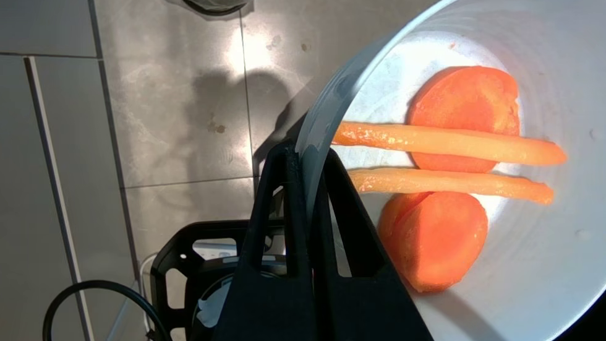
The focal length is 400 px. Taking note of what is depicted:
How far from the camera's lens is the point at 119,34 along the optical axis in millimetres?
1003

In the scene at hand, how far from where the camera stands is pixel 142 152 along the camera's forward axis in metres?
1.092

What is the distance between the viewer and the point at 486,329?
20.8cm

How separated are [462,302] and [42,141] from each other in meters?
0.671

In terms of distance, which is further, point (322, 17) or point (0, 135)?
point (322, 17)

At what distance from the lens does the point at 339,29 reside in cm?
108.9

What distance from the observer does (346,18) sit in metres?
1.085

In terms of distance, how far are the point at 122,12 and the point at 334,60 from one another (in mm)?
565

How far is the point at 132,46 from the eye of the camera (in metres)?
1.015

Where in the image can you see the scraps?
(452, 142)

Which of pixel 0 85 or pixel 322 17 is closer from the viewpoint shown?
pixel 0 85

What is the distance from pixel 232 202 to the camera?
117.0cm

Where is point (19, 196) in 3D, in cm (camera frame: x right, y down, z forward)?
(-41.4, 3.8, 54.9)

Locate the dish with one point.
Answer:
(582, 70)

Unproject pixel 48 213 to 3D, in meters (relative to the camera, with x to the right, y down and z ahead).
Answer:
(-0.422, 0.072, 0.629)

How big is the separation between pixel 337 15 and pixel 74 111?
27.33 inches

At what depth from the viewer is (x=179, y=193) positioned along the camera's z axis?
113.9cm

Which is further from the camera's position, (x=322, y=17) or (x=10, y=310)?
(x=322, y=17)

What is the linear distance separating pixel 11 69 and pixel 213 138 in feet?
1.926
